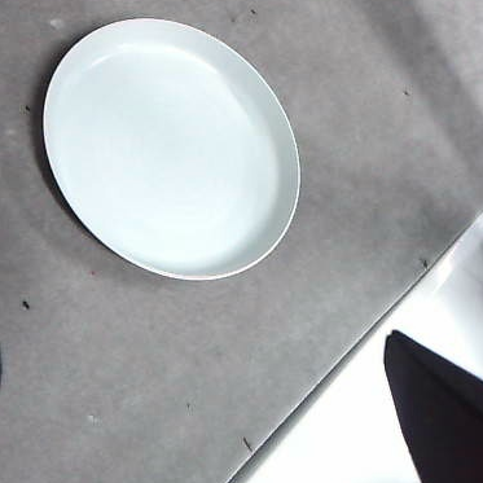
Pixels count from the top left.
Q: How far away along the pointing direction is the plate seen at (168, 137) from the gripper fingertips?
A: The plate is 29.4 cm ahead.
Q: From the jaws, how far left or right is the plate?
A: Maybe 1.9 cm to the left.
